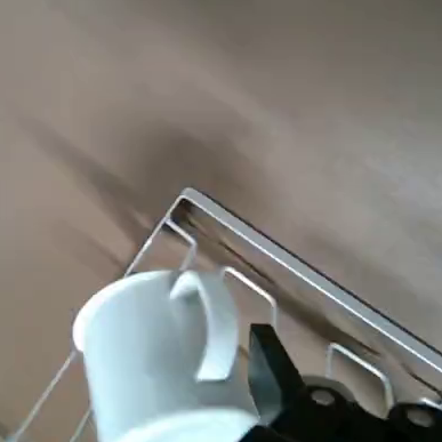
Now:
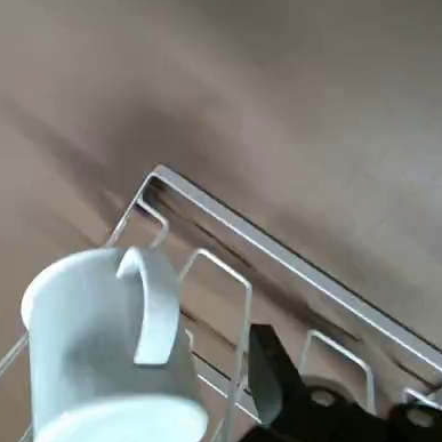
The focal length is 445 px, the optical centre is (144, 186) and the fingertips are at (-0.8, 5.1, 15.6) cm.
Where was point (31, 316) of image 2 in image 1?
[86, 338]
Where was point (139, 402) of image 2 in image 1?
[201, 415]
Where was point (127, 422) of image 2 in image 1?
[188, 434]
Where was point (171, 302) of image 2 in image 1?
[231, 322]
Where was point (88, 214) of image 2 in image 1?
[115, 234]
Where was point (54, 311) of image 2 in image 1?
[113, 332]
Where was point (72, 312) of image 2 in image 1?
[131, 333]
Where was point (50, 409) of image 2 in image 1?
[117, 425]
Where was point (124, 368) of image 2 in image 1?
[186, 385]
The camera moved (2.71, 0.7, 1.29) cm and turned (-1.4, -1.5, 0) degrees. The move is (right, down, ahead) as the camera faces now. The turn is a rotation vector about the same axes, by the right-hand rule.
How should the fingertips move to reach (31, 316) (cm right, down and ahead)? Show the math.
Same point in image 1: (86, 338)
Lens distortion: small
Corrected for the turn = (86, 338) rotated by (1.4, 1.5, 0) degrees = (98, 326)
Shift in x = 98 − 31 = 67 px
Pixels from centre = 98 − 144 = -46 px
Depth = (focal length × move right − pixels from centre × move ahead) ÷ shift = (445 × 2.71 − (-46) × 1.29) ÷ 67 = (1205.95 − (-59.34)) ÷ 67 = 1265.29 ÷ 67 = 18.9 cm
Right of the camera = (x − centre x) × depth ÷ focal length = (31 − 144) × 18.9 ÷ 445 = -4.8 cm
Down from the camera = (y − centre y) × depth ÷ focal length = (316 − 186) × 18.9 ÷ 445 = 5.5 cm
Offset = (right, down, depth) − fingertips = (-4.8, 5.5, 18.9) − (-0.8, 5.1, 15.6) = (-4.0, 0.4, 3.3) cm
Is that point where the fingertips would close? no
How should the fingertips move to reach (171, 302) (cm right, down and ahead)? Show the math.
Same point in image 1: (231, 322)
Lens distortion: small
Corrected for the turn = (231, 322) rotated by (1.4, 1.5, 0) degrees = (242, 311)
Shift in x = 242 − 171 = 71 px
Pixels from centre = 242 − 144 = 98 px
Depth = (focal length × move right − pixels from centre × move ahead) ÷ shift = (445 × 2.71 − 98 × 1.29) ÷ 71 = (1205.95 − 126.42) ÷ 71 = 1079.53 ÷ 71 = 15.2 cm
Right of the camera = (x − centre x) × depth ÷ focal length = (171 − 144) × 15.2 ÷ 445 = 0.9 cm
Down from the camera = (y − centre y) × depth ÷ focal length = (302 − 186) × 15.2 ÷ 445 = 4.0 cm
Offset = (right, down, depth) − fingertips = (0.9, 4.0, 15.2) − (-0.8, 5.1, 15.6) = (1.7, -1.1, -0.4) cm
Is that point where the fingertips would close? maybe
